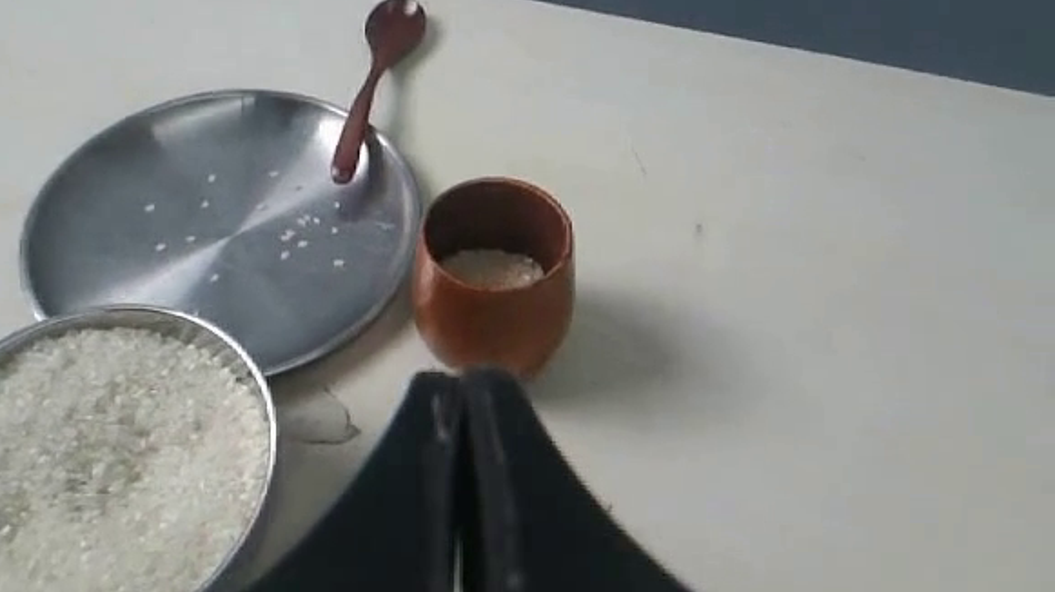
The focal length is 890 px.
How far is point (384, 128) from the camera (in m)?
0.542
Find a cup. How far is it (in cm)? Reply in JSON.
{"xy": [492, 304], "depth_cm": 36.1}
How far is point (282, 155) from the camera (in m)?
0.511
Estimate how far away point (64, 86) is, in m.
0.564
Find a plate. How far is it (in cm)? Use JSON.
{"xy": [113, 235], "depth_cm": 46.9}
